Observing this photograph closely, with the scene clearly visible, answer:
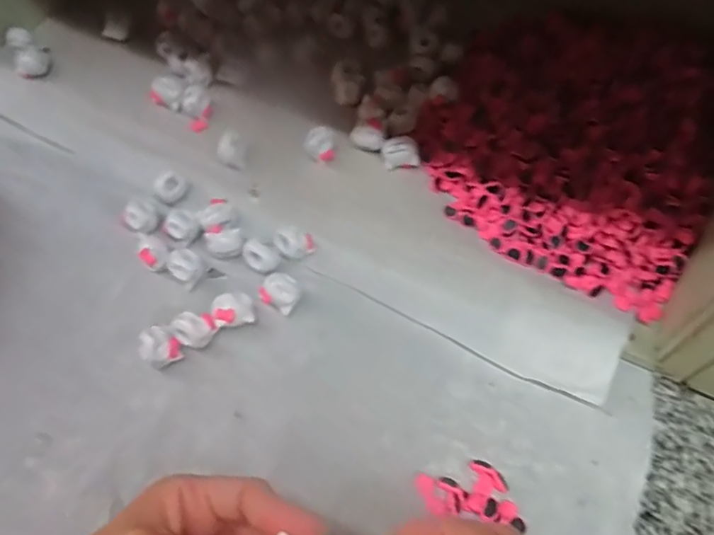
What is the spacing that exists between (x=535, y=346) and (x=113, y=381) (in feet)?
0.87

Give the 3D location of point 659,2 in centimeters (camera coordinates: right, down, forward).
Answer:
(27.4, -24.0, 48.8)

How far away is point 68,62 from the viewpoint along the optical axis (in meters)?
0.46

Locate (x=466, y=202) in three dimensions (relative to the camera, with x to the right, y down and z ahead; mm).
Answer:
(77, -46, 380)

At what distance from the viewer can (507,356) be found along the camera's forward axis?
1.127ft

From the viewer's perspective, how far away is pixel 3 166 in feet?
1.34

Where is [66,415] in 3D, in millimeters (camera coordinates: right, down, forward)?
(-175, 90, 325)

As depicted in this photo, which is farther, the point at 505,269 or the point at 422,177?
the point at 422,177

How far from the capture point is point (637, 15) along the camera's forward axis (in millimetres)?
466

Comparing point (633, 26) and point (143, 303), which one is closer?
point (143, 303)

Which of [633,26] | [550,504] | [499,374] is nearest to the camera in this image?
[550,504]

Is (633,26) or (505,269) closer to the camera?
(505,269)

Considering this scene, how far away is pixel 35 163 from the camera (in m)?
0.42

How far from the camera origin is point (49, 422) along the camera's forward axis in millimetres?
323

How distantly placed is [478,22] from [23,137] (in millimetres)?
395

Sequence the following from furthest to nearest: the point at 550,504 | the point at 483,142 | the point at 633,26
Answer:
1. the point at 633,26
2. the point at 483,142
3. the point at 550,504

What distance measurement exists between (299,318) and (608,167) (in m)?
0.24

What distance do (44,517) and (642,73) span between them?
0.50 meters

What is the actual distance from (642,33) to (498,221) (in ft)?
0.72

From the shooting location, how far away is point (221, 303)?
1.118ft

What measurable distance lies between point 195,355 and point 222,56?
25.9 centimetres

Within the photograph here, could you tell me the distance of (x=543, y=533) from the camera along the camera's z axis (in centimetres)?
29.4

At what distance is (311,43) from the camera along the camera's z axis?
1.533ft
